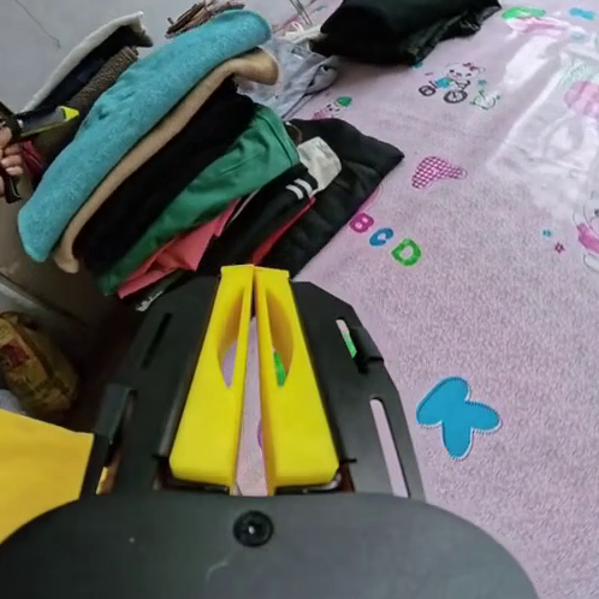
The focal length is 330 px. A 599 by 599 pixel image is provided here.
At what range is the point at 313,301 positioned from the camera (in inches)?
4.02

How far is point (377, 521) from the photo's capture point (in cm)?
5.0

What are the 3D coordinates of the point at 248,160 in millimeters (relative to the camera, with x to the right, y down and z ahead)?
(-61, -173, 395)

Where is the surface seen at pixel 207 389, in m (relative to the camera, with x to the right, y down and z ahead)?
(-0.021, 0.021, 0.074)

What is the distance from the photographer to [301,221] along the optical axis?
1.688 feet

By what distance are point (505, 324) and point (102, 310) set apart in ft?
7.446

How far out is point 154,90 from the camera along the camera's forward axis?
0.304 metres

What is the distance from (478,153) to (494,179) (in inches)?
2.44

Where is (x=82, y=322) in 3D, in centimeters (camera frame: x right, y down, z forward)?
(-143.2, 18.4, 194.4)

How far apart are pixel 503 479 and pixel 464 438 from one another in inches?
2.21

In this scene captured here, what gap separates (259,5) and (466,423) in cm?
157.2

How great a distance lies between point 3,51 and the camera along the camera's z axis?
77.4cm

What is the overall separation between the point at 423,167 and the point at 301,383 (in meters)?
0.505

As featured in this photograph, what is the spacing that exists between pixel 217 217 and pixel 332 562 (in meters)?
0.418

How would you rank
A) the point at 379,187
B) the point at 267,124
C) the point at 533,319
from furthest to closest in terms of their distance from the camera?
the point at 379,187 → the point at 267,124 → the point at 533,319

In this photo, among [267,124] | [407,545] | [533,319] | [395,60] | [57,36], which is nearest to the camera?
[407,545]

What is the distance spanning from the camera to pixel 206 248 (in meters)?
0.453

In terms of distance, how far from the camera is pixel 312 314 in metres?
0.098

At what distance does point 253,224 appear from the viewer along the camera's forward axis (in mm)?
463

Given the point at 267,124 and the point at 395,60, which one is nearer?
the point at 267,124

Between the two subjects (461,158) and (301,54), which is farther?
(301,54)

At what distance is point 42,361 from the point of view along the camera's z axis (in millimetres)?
1577

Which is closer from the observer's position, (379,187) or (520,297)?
(520,297)
